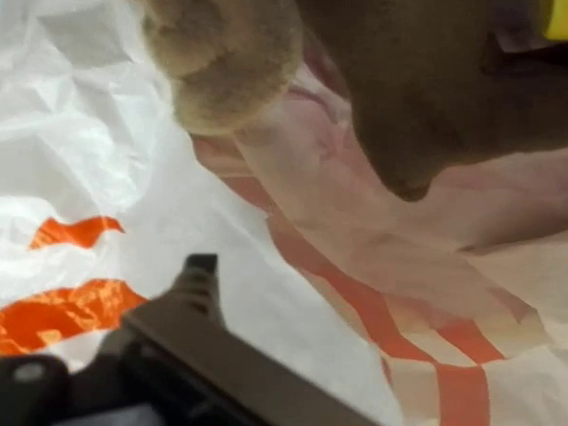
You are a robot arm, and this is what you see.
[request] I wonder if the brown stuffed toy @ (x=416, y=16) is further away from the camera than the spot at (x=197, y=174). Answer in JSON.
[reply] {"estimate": false}
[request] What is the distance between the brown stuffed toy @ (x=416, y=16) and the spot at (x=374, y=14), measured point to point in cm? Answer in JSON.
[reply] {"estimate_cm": 1.2}
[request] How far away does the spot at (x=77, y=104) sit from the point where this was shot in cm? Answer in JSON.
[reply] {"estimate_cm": 24.0}
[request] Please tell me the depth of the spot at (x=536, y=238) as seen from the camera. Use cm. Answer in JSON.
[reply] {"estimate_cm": 30.4}
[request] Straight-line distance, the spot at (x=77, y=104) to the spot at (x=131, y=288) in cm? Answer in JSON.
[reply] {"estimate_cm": 8.7}
